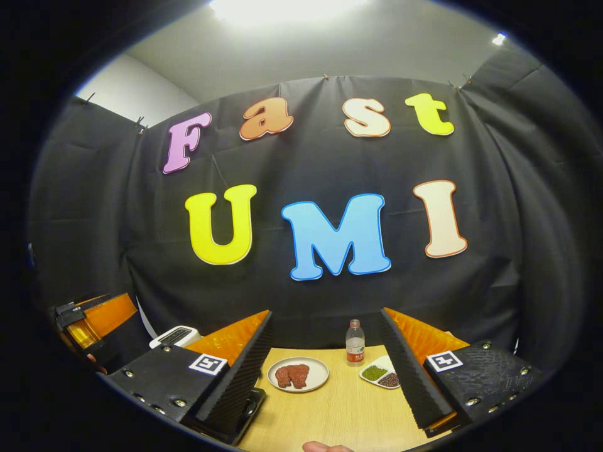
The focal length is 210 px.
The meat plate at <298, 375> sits 47 centimeters from the camera.
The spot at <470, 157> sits 54 centimeters from the camera.
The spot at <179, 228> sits 71 centimeters from the camera.
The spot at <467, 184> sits 54 centimeters from the camera.
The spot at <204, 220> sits 69 centimeters from the camera.
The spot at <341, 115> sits 64 centimeters from the camera.
